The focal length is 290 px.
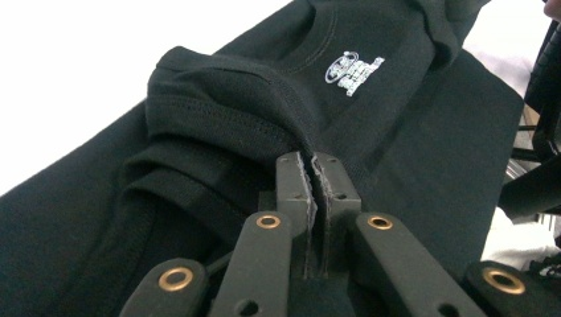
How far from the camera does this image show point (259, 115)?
11.0cm

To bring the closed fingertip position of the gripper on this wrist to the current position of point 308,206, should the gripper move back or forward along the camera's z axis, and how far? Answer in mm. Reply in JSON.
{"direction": "back", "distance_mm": 36}

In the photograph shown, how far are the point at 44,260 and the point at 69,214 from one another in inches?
0.78

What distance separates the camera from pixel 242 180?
4.44 inches

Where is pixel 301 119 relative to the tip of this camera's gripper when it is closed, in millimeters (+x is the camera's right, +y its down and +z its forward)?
(-1, -24, 6)

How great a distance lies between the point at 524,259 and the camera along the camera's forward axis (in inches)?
10.49

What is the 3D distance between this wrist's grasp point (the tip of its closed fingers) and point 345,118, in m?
0.050

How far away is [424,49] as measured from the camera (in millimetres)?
174

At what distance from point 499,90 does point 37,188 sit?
350mm

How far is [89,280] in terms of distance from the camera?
4.71 inches

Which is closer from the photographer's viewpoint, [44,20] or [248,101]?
[248,101]

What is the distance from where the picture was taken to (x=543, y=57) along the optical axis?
1.053ft

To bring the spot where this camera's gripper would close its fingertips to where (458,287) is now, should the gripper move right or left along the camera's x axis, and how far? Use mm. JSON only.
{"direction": "right", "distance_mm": 22}

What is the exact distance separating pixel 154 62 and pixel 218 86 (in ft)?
0.269

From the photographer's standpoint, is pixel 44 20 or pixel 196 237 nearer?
pixel 196 237

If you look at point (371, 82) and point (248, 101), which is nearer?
point (248, 101)

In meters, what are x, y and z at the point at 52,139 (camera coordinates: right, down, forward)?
(-0.111, -0.009, 0.138)

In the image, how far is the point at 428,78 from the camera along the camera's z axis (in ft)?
0.786

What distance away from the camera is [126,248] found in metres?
0.124

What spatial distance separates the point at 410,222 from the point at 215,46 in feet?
0.555

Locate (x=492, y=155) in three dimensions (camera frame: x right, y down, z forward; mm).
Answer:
(171, -3, 230)

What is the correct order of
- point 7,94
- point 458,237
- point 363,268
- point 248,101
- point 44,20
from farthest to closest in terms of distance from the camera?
point 458,237
point 44,20
point 7,94
point 248,101
point 363,268

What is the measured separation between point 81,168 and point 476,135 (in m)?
0.273

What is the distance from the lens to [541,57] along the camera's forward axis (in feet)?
1.052

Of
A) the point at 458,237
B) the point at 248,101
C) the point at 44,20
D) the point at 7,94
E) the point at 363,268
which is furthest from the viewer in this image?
the point at 458,237

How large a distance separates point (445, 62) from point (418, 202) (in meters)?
0.096

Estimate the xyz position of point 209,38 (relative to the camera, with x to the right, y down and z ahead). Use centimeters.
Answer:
(-4.7, -7.9, 18.9)
